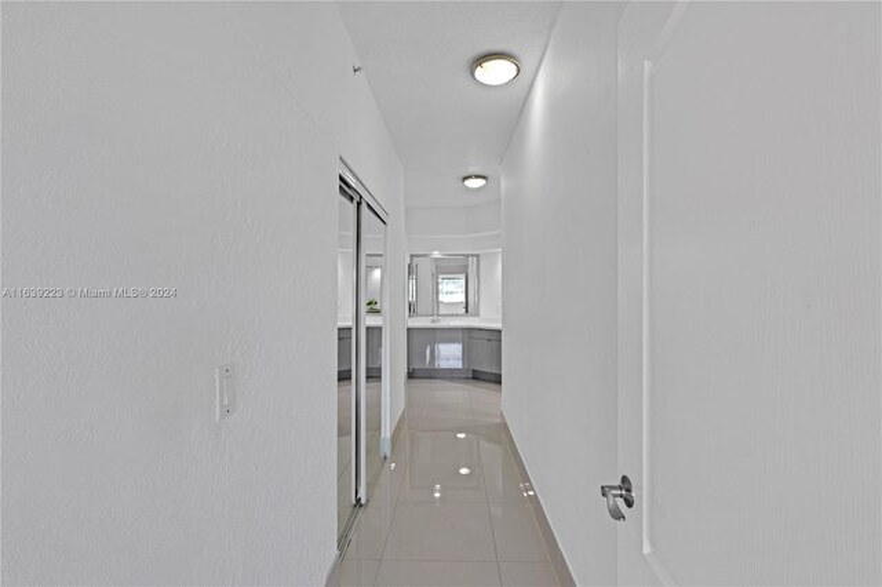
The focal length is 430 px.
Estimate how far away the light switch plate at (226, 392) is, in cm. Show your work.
Edge pixels: (225, 363), (225, 418)
Actual size ≈ 13.5 cm
Size in the image = 418 − 363 = 55 px
Depth = focal length × actual size ÷ size in the image = 430 × 13.5 ÷ 55 = 105.5 cm
